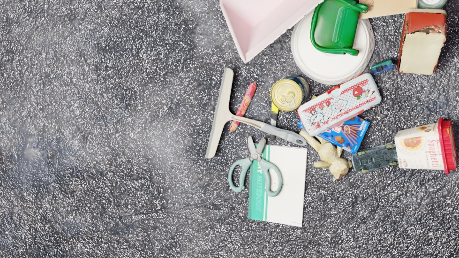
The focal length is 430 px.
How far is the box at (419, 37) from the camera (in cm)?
93.6
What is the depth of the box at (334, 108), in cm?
102.0
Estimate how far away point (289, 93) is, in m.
1.000
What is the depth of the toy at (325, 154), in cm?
107.0
